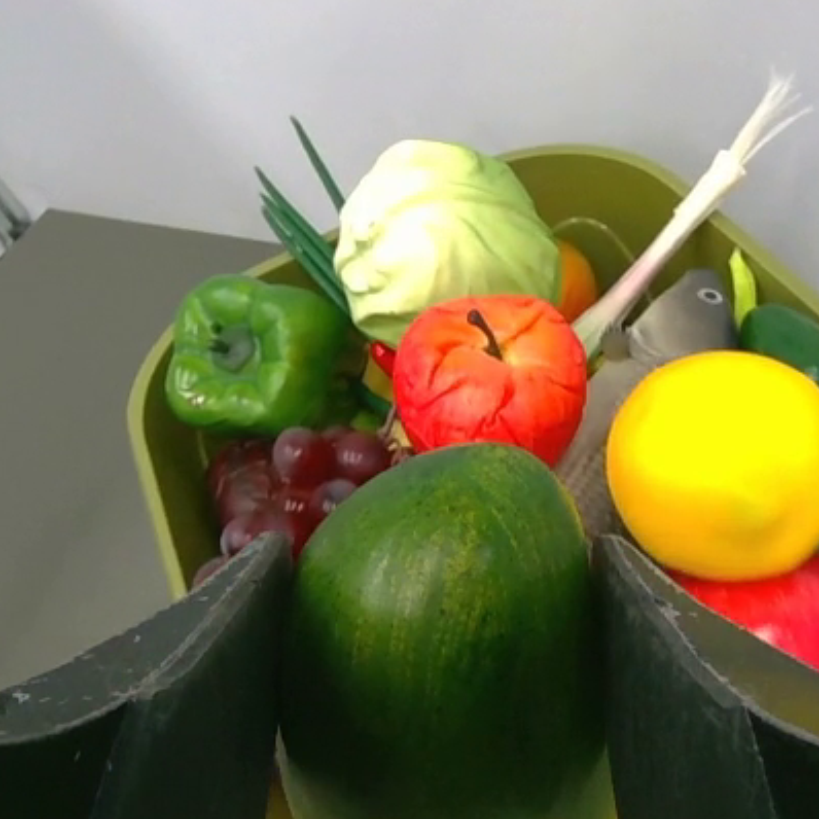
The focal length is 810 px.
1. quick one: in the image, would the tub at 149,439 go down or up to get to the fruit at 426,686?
down
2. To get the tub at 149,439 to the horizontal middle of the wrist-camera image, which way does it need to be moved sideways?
right
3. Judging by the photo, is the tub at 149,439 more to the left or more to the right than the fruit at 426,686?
left
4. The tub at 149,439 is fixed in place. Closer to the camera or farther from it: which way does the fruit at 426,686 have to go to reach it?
farther
